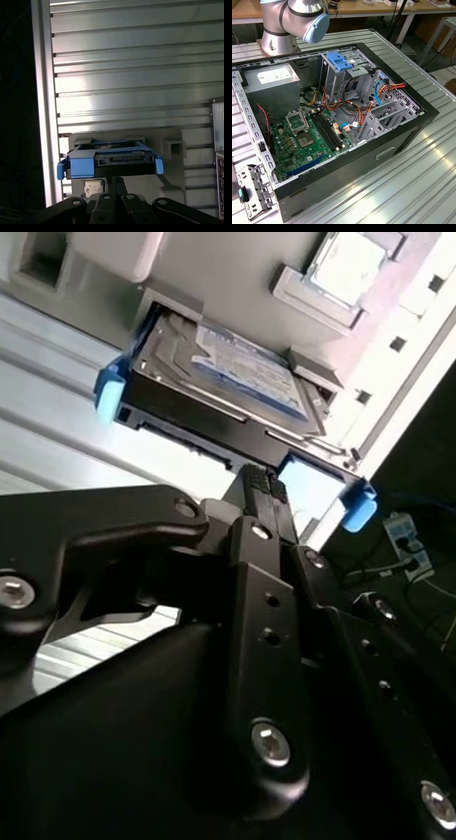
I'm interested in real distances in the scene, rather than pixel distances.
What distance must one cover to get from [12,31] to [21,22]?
0.085 meters

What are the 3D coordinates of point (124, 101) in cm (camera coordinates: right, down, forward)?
(2.4, -2.1, 36.2)

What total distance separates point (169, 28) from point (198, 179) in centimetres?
29.8

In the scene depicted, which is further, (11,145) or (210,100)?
(11,145)

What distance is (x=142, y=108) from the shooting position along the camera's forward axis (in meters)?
0.363

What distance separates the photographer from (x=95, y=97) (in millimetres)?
361

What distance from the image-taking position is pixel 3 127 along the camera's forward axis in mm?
1164

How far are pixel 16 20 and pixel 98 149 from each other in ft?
4.244

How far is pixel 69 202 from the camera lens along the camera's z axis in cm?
10.0

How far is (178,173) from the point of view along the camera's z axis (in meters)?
0.359

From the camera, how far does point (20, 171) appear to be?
1.170 m

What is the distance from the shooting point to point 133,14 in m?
0.364

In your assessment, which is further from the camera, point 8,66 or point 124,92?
point 8,66

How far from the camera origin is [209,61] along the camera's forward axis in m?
0.367

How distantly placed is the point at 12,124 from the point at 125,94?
1.057 metres

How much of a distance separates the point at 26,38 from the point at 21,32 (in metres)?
0.052

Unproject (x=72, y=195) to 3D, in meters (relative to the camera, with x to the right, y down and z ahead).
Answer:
(-0.079, 0.165, 0.356)

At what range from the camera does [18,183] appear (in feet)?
3.842

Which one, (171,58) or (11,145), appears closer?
(171,58)

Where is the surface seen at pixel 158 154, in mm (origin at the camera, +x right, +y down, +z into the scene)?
(88, 81, 356)

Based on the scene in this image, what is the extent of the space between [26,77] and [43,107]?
94.7 centimetres
